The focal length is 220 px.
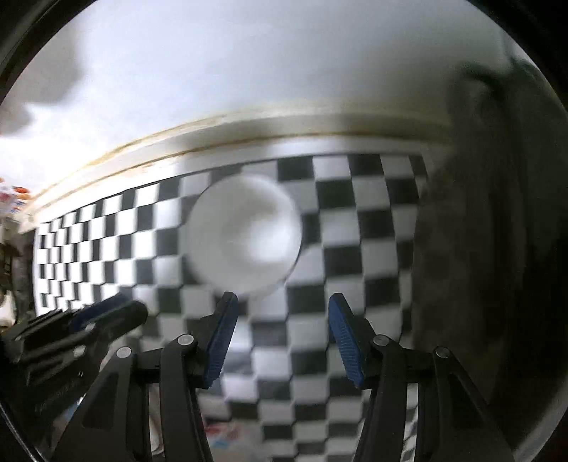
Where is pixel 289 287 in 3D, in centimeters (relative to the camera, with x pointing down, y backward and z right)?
(4.9, -22.9, 0.6)

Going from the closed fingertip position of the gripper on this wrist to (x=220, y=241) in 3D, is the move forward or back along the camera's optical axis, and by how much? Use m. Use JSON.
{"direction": "forward", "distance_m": 0.081}

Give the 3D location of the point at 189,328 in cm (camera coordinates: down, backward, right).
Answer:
(10.7, -23.6, -11.7)

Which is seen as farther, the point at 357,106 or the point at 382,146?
the point at 382,146

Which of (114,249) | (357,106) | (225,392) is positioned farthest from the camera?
(114,249)

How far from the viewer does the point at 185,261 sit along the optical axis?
24.5 cm

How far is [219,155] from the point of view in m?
0.26

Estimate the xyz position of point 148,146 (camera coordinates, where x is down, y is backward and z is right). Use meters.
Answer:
(-0.129, -0.234, -0.185)

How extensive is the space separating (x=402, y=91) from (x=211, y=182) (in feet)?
0.80

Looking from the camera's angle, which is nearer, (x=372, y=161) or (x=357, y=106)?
(x=357, y=106)

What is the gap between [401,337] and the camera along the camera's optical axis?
207mm

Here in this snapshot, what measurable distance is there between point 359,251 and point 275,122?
17.3 cm

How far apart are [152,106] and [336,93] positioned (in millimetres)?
194

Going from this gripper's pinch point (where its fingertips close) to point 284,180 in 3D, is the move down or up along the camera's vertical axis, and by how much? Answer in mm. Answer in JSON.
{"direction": "up", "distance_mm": 105}

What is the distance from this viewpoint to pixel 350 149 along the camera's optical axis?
23.8 cm

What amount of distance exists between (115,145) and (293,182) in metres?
0.26

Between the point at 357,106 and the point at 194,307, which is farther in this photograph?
the point at 194,307

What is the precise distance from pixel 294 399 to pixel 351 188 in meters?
0.26

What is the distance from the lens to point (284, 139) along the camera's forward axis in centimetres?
24.7

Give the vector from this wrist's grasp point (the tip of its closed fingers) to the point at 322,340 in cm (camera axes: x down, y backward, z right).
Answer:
(7.2, -8.9, 4.0)

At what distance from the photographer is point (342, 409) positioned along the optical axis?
8.06 inches

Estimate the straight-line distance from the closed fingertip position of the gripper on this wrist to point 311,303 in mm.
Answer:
104

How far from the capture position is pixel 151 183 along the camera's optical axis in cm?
26.4

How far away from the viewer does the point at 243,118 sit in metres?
0.22

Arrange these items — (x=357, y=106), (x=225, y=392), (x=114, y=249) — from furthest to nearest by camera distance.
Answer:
(x=114, y=249), (x=225, y=392), (x=357, y=106)

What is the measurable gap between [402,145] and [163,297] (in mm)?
365

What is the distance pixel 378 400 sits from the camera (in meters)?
0.05
